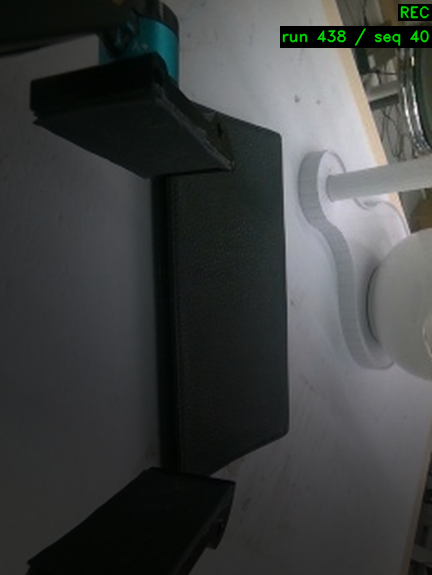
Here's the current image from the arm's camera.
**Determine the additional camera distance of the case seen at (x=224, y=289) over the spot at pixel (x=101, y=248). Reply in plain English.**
With the spot at pixel (x=101, y=248) set to zero depth, the case seen at (x=224, y=289) sits at 3.7 centimetres.

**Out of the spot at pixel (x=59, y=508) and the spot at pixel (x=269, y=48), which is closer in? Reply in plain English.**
The spot at pixel (x=59, y=508) and the spot at pixel (x=269, y=48) differ in depth, and the closer of them is the spot at pixel (x=59, y=508).

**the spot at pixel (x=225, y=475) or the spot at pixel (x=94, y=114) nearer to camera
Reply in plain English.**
Between the spot at pixel (x=225, y=475) and the spot at pixel (x=94, y=114), the one that comes first in depth is the spot at pixel (x=94, y=114).

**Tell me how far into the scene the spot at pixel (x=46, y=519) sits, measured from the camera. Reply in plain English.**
As far as I can tell, the spot at pixel (x=46, y=519) is 15.8 centimetres from the camera.

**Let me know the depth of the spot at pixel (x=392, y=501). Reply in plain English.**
The spot at pixel (x=392, y=501) sits 46.8 centimetres from the camera.

